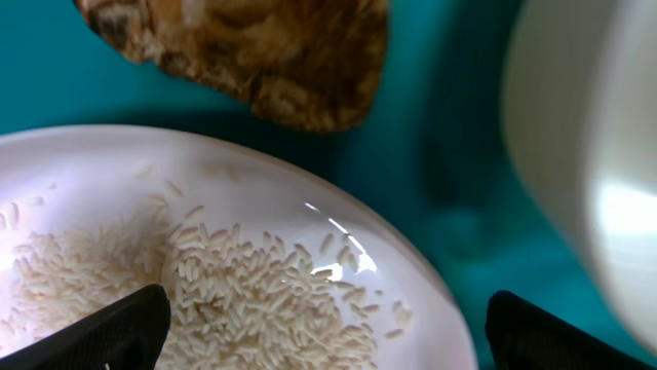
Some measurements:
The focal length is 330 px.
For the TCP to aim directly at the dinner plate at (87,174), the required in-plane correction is 0.07 meters to the left and 0.03 meters up.
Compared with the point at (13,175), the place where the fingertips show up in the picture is lower.
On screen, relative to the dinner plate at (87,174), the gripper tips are lower.
